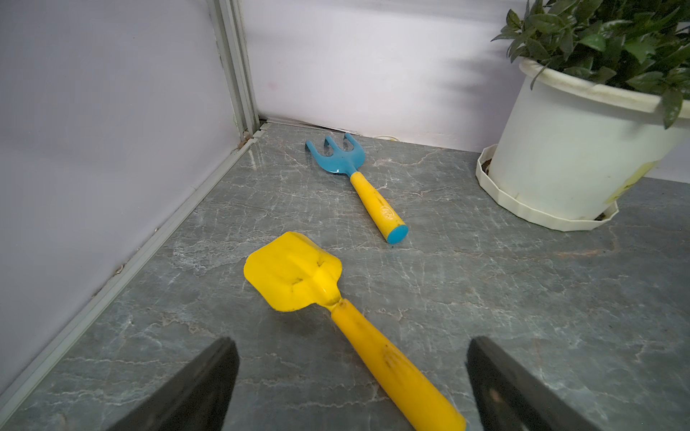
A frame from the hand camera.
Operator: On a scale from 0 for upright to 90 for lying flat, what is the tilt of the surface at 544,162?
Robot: around 4°
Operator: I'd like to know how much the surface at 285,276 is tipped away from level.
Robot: around 15°
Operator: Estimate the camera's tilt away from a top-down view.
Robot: around 46°
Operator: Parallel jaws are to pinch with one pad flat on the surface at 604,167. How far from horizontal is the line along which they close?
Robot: around 5°
